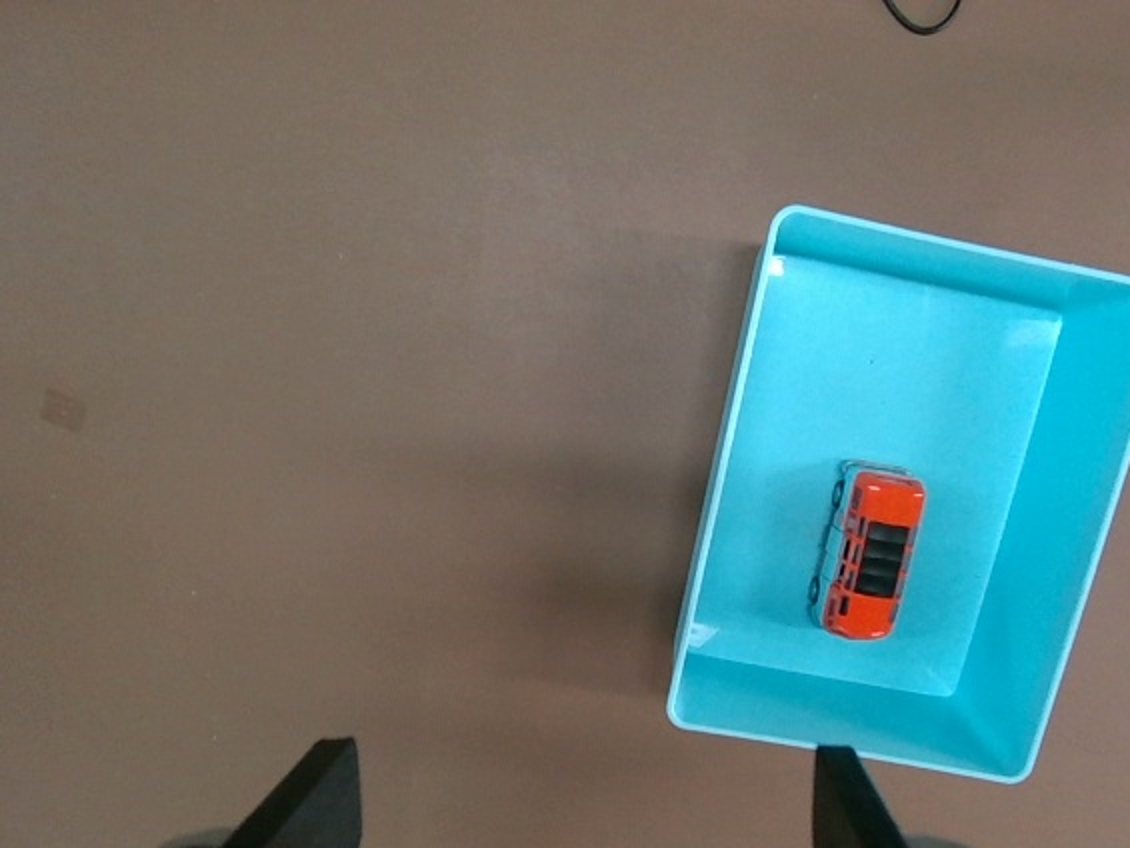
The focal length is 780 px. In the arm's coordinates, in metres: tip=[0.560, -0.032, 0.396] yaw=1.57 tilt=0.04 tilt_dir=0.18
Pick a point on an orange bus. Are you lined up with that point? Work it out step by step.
Orange bus: pixel (875, 555)
Spot straight below the gripper: (620, 481)
Offset right in the picture ≈ 0.166 m
Offset up in the picture ≈ -0.042 m
Picture right, in the arm's axes = (cos(yaw), sin(yaw)) = (cos(1.57), sin(1.57)) = (0.001, 1.000)
Picture up, in the arm's axes = (-sin(yaw), cos(yaw)) = (-1.000, 0.001)
Move = offset right * picture right + offset up * picture up = 0.166 * (0.001, 1.000) + (-0.042) * (-1.000, 0.001) = (0.042, 0.166) m
New position = tip + move = (0.560, -0.032) + (0.042, 0.166) = (0.602, 0.134) m
Distance to move = sqrt(0.042^2 + 0.166^2) = 0.171 m
Lined up (within 0.02 m)? 0.171 >= 0.02, so no
